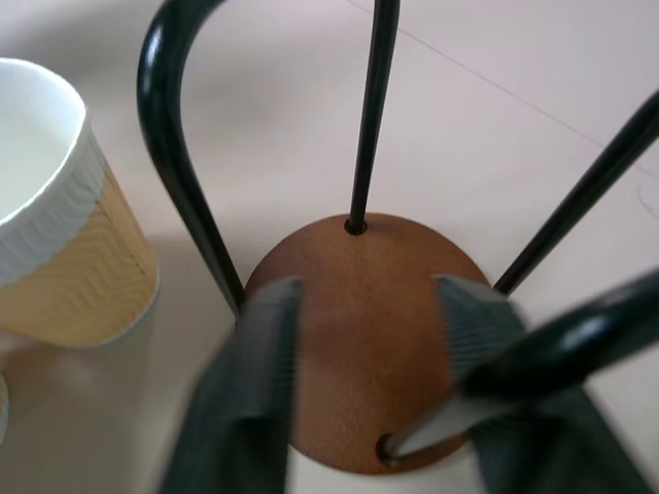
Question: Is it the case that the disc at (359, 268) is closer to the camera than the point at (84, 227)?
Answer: No

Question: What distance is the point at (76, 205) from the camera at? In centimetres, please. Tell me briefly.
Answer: The camera sees the point at (76, 205) at a depth of 10.6 cm.

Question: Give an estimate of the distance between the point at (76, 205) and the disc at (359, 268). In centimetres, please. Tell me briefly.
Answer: The point at (76, 205) and the disc at (359, 268) sit about 10.6 cm from each other.

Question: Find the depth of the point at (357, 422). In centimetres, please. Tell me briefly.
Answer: The point at (357, 422) is at a depth of 14.5 cm.

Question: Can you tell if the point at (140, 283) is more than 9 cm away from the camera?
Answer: Yes

